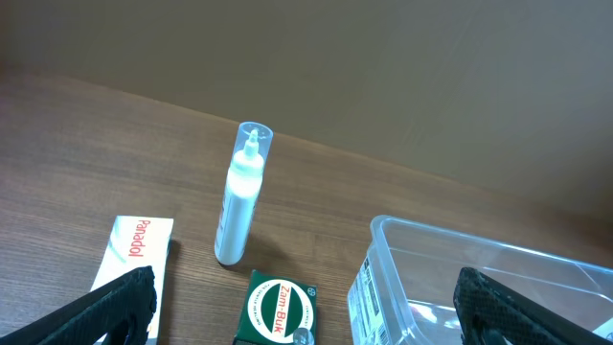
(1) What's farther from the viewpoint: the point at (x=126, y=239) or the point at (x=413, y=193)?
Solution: The point at (x=413, y=193).
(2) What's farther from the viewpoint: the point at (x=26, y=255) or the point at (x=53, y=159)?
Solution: The point at (x=53, y=159).
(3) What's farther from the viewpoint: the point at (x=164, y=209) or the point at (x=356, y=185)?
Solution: The point at (x=356, y=185).
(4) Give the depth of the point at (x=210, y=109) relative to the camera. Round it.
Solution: ~23 in.
